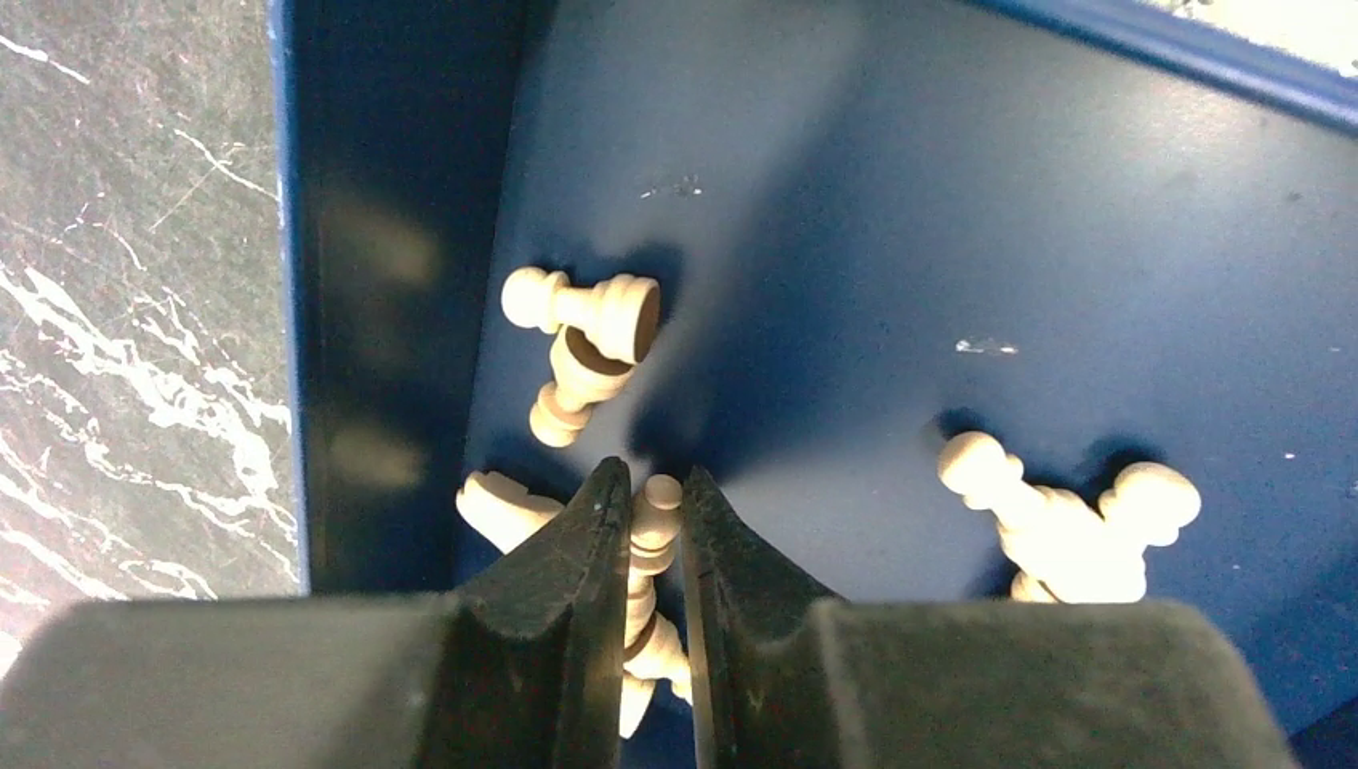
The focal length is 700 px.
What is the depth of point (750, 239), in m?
0.119
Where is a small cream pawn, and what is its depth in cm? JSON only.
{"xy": [1152, 503], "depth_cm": 11.0}
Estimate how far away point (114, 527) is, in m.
0.244
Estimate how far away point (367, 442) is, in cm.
11.3
